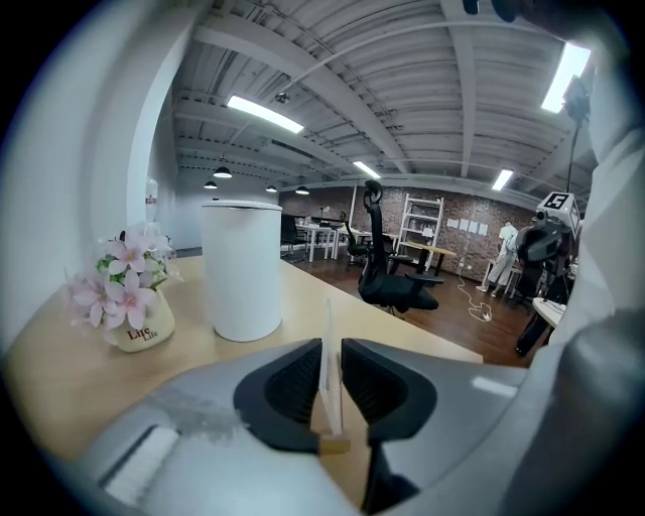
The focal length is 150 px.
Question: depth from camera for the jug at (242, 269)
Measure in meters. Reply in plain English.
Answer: About 0.19 metres.

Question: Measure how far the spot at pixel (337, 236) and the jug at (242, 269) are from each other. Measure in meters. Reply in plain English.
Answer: It's about 3.42 metres.

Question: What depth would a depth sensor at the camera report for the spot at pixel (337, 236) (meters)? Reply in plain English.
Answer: The spot at pixel (337, 236) sits about 3.55 metres away.

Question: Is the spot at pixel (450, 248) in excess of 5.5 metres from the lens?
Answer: Nope.

